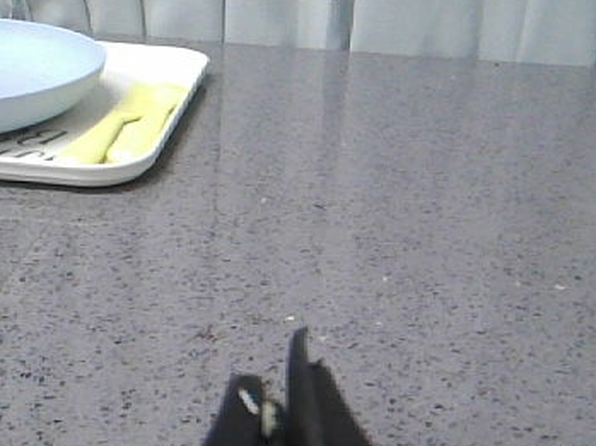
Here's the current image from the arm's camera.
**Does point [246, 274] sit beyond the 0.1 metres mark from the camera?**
Yes

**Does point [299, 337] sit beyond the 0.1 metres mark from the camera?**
Yes

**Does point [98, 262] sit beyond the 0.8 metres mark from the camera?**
No

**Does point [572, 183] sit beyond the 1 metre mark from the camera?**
No

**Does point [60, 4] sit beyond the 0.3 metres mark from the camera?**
Yes

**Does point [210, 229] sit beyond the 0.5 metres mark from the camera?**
No

